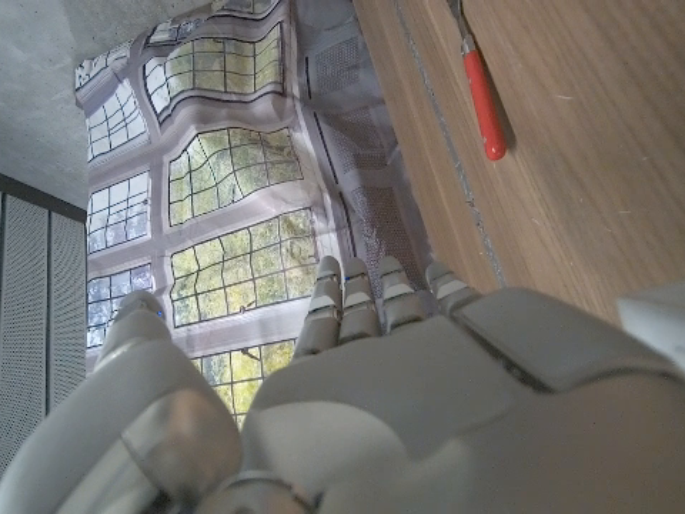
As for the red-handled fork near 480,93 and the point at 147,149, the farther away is the point at 147,149.
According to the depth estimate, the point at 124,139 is 81 centimeters from the camera.
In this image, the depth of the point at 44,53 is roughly 88 centimeters.
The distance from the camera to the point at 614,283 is 20 centimeters.
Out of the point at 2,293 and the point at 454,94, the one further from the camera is the point at 2,293.
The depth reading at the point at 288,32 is 78 centimeters.
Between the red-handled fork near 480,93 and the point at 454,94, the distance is 9 centimeters.
